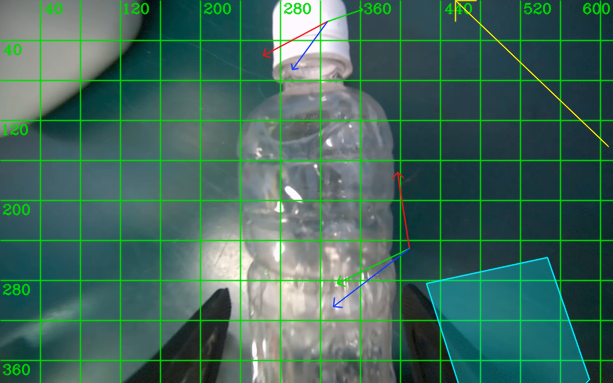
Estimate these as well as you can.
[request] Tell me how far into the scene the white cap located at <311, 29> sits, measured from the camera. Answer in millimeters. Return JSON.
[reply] {"answer_mm": 71}
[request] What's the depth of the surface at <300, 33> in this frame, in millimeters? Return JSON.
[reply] {"answer_mm": 73}
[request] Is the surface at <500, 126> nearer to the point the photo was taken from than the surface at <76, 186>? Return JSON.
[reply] {"answer": true}
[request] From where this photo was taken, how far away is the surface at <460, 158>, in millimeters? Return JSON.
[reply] {"answer_mm": 106}
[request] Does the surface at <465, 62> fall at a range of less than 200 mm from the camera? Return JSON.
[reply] {"answer": true}
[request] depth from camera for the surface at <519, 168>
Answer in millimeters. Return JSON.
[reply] {"answer_mm": 101}
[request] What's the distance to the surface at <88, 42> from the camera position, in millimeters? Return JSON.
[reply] {"answer_mm": 109}
